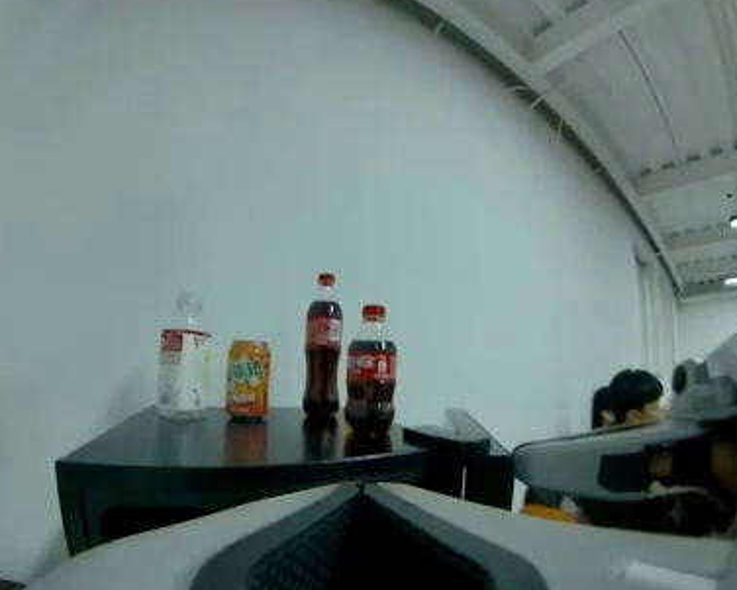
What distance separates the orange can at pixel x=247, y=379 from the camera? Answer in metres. Approximately 0.383 m.
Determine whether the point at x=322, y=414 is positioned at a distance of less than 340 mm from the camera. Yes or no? no
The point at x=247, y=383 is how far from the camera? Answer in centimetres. Estimated at 38.2 cm.
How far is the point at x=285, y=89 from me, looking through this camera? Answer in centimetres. Approximately 76.1 cm.
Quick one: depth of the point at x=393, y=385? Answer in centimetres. That's 33.1 cm.
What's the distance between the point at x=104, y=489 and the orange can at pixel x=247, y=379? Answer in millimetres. About 243 mm, straight-line.
